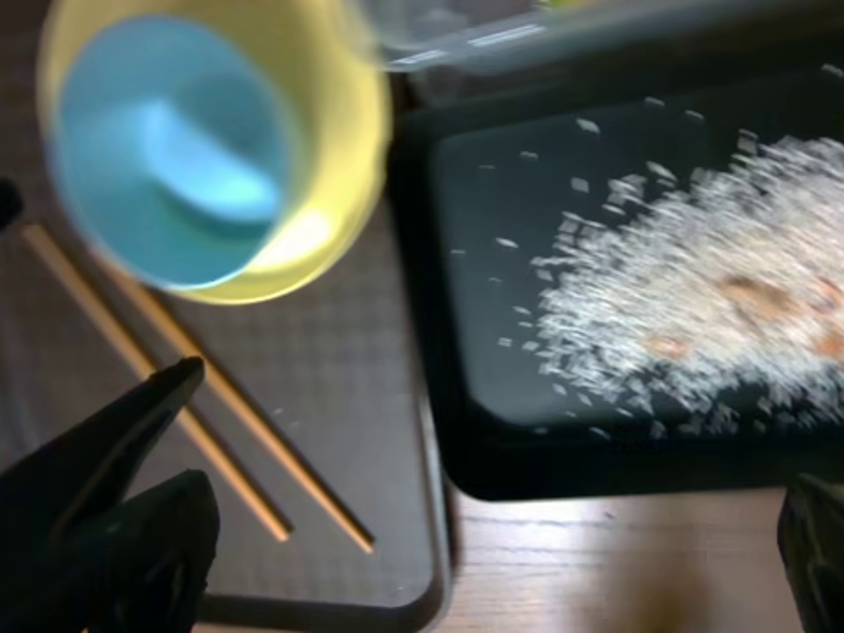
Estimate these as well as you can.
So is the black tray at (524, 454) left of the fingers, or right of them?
right
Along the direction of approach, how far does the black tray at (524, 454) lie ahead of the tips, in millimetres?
177
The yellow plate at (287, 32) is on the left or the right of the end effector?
left
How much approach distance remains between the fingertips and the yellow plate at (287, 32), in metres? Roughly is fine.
0.24
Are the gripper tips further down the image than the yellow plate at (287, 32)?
yes
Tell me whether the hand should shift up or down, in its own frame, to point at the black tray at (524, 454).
down
